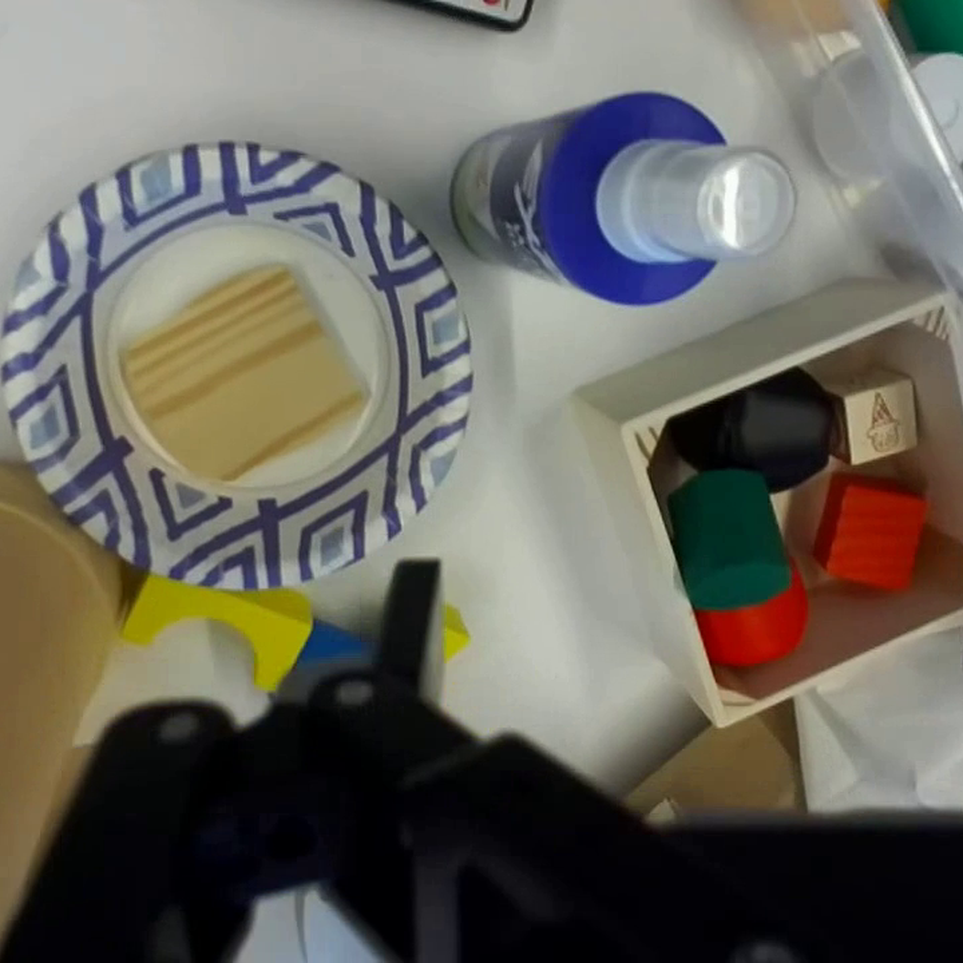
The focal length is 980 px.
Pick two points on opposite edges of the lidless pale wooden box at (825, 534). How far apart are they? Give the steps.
True size ≈ 14.2 cm
Endpoints: (740, 324), (875, 658)
Size in pixels = √((875 - 740)² + (658 - 324)²) = 360 px
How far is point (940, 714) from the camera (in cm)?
39.0
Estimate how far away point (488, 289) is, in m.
0.38
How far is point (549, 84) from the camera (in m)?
0.36
